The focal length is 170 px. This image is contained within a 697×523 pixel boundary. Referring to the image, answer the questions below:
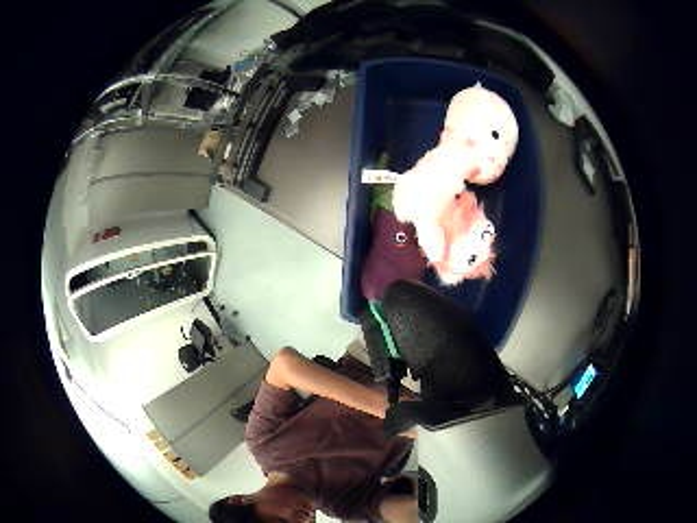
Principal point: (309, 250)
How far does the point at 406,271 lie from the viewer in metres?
0.199

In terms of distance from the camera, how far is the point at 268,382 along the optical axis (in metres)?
0.360

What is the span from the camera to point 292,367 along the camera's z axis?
1.064ft

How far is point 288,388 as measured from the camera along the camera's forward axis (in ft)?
1.145

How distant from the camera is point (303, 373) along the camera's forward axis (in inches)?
12.43

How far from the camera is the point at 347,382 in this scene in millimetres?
306

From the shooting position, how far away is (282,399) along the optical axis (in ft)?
1.130
